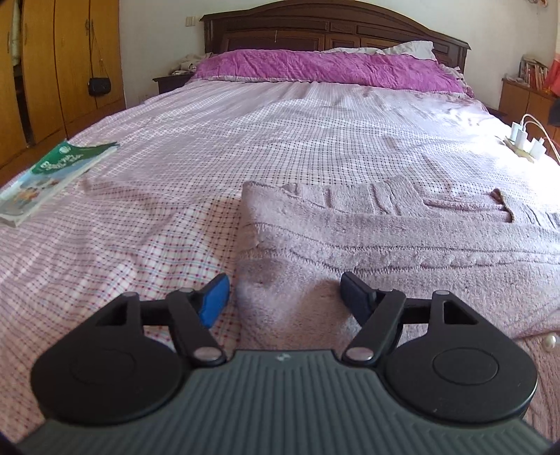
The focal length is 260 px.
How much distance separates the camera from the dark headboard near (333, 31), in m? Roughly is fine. 1.55 meters.
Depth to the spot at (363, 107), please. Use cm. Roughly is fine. 70 centimeters.
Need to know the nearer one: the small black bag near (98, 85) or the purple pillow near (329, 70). The purple pillow.
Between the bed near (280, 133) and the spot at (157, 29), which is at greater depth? The spot at (157, 29).
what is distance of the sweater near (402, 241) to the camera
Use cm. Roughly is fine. 19 centimeters.
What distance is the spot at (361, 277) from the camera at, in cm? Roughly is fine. 16 centimeters.
